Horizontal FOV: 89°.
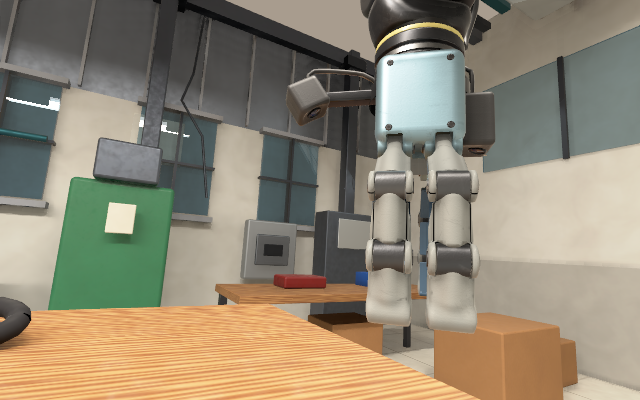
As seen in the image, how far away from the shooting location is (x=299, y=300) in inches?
92.25

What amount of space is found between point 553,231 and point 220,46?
15.086 feet

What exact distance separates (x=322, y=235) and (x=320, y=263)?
0.376 metres

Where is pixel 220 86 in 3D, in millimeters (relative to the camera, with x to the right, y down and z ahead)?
(-1328, -1515, 4374)

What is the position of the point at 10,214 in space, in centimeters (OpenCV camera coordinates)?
(-301.1, 14.1, 318.8)

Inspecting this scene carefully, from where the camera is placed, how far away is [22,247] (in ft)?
10.518

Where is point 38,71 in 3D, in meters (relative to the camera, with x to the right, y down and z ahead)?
(-2.831, -1.292, 3.295)

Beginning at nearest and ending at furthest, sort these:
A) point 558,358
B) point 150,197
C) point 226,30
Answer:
1. point 558,358
2. point 150,197
3. point 226,30

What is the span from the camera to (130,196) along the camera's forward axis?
2.886 m

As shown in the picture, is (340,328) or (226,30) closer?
(340,328)

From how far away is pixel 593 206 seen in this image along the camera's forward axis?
3.153 meters

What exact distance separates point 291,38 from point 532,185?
370.5cm

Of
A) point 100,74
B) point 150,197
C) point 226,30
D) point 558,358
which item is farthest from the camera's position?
point 226,30

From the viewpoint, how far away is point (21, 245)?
126.14 inches

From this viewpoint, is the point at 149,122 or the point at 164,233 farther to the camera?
the point at 149,122

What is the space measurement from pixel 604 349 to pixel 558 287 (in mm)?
603

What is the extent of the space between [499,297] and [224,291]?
10.264 feet

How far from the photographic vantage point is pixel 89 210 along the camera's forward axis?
107.33 inches

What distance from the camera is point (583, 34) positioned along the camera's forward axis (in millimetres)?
3410

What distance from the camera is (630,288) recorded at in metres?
2.828

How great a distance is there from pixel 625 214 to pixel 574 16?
216.9 centimetres

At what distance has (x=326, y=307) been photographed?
13.969 ft

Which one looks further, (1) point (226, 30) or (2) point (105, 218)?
(1) point (226, 30)
